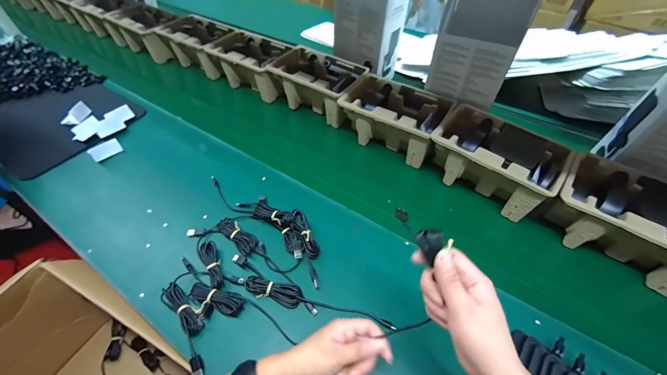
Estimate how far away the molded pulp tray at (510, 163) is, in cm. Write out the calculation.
Opposite edges: (433, 131), (557, 193)
Physical span ≈ 27.7 cm
Span in pixels = √((557 - 433)² + (193 - 131)²) = 139 px
Focal length ≈ 290 px
Distance = focal length × physical span / span in pixels = 290 × 27.7 / 139 = 57.8 cm
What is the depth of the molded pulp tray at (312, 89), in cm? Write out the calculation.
Opposite edges: (266, 66), (368, 72)
Physical span ≈ 27.1 cm
Span in pixels = √((368 - 266)² + (72 - 66)²) = 102 px
Distance = focal length × physical span / span in pixels = 290 × 27.1 / 102 = 77.0 cm
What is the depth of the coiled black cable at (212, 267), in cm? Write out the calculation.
Opposite edges: (205, 242), (217, 289)
Physical span ≈ 8.2 cm
Span in pixels = √((217 - 205)² + (289 - 242)²) = 49 px
Distance = focal length × physical span / span in pixels = 290 × 8.2 / 49 = 48.5 cm
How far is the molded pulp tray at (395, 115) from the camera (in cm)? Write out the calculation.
Opposite edges: (337, 100), (431, 140)
Physical span ≈ 23.6 cm
Span in pixels = √((431 - 337)² + (140 - 100)²) = 102 px
Distance = focal length × physical span / span in pixels = 290 × 23.6 / 102 = 67.1 cm
